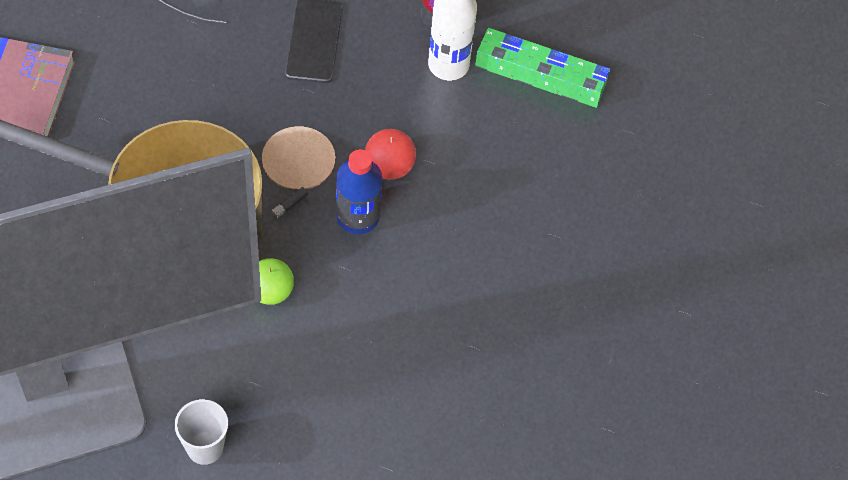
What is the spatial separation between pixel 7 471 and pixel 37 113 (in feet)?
1.71

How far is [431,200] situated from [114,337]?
1.674 ft

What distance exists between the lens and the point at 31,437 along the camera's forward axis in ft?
7.04

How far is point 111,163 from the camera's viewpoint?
2224 mm

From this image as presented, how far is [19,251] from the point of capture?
1831 millimetres

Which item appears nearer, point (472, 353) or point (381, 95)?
point (472, 353)

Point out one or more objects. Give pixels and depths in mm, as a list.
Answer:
- plug [290,202]: 2327 mm
- coaster [298,158]: 2373 mm

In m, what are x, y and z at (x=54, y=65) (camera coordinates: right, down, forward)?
(-0.523, -0.247, 2.398)

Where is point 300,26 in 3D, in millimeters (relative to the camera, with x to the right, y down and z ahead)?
(-180, -312, 2477)

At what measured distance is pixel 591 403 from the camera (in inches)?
87.40

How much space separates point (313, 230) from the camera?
232.3cm

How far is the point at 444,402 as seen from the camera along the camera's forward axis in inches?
86.99

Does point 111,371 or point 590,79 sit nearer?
point 111,371

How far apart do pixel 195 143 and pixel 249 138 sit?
0.11m

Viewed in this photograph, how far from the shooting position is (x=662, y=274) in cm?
231.9

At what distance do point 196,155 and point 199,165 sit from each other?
0.53 meters

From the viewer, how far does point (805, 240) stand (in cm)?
235.7

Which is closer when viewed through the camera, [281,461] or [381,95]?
[281,461]
